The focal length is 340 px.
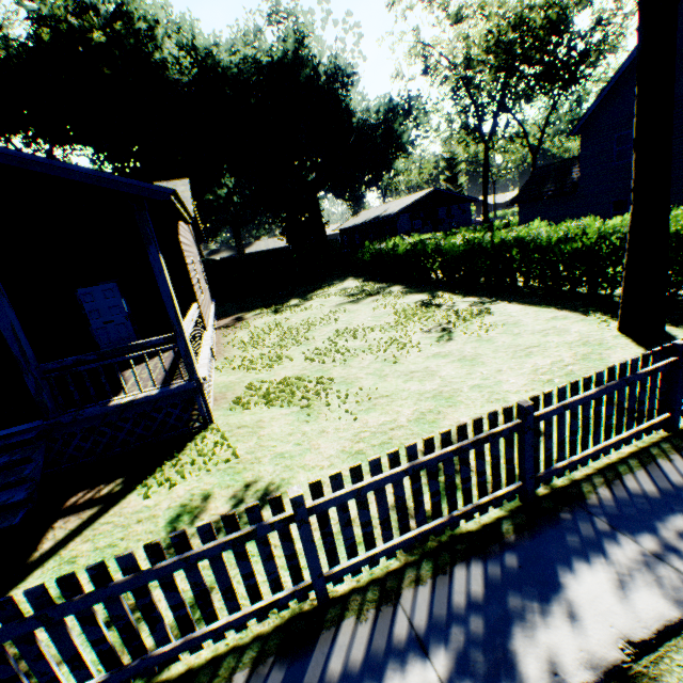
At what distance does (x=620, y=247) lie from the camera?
959 cm

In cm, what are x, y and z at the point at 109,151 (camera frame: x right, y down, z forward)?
(-2778, -2280, 4088)

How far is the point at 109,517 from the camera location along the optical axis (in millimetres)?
5012

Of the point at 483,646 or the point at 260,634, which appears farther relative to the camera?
the point at 260,634

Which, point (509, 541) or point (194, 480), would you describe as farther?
point (194, 480)

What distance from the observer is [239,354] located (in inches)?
472

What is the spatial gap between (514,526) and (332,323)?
10903 mm

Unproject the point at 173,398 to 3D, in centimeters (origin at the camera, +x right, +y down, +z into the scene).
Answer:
(-339, 115, 689)

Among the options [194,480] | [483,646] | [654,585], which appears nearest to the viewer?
[483,646]

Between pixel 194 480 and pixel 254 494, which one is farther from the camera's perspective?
pixel 194 480

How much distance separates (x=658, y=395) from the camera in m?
4.45

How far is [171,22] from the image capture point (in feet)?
139

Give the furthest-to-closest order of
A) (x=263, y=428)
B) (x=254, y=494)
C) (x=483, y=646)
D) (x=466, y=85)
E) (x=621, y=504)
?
(x=466, y=85) > (x=263, y=428) > (x=254, y=494) > (x=621, y=504) > (x=483, y=646)

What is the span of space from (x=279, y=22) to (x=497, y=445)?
1643 inches

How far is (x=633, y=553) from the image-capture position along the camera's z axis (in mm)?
3117

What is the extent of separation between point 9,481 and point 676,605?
27.2 ft

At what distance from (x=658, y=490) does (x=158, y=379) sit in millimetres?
8533

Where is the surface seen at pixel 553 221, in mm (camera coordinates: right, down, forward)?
(15246, -8641, 24578)

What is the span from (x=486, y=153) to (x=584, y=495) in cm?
4578

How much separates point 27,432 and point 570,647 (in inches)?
318

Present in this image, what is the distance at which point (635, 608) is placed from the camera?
8.88 feet

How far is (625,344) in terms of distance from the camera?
293 inches

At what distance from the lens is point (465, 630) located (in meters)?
2.77
